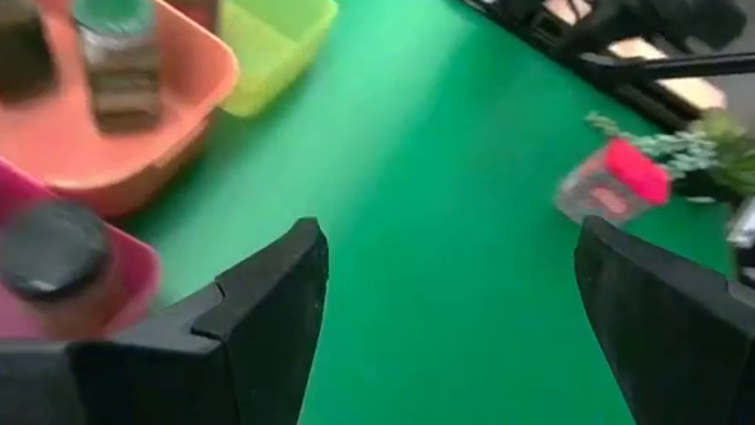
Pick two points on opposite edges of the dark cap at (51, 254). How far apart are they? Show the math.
Actual span ≈ 4.4 cm
Edge pixels: (31, 208), (70, 296)
Apparent span = √((70 - 31)² + (296 - 208)²) = 96 px
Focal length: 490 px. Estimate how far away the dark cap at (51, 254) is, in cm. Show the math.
Distance from the camera = focal length × actual span / apparent span = 490 × 4.4 / 96 = 22.5 cm
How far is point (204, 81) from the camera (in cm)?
36.5
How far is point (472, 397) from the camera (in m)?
0.358
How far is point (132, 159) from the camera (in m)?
0.351
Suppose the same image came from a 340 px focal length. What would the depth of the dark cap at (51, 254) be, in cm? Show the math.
Distance from the camera = focal length × actual span / apparent span = 340 × 4.4 / 96 = 15.6 cm
